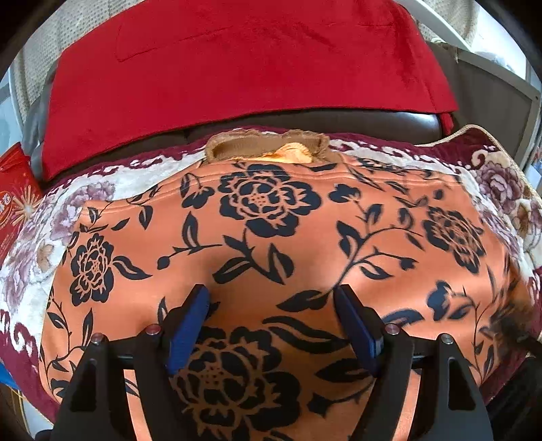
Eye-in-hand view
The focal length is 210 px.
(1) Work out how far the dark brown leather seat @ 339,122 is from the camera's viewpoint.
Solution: ~37 cm
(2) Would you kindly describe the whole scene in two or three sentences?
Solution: A piece of orange clothing with dark flowers and leaves lies on a patterned blanket that covers what looks like a seat. Behind it, a plain red cloth hangs over a dark backrest. Two black gripper fingers reach in from the bottom of the view.
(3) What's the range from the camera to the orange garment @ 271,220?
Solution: ~15 cm
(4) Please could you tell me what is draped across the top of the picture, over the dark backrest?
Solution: A plain red cloth
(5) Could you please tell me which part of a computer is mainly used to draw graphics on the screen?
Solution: The graphics card, or GPU
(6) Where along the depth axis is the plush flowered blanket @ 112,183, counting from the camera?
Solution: ~28 cm
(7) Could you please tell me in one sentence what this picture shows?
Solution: An orange garment with a dark floral print is spread over a flowered blanket, with two black gripper fingers in front of it.
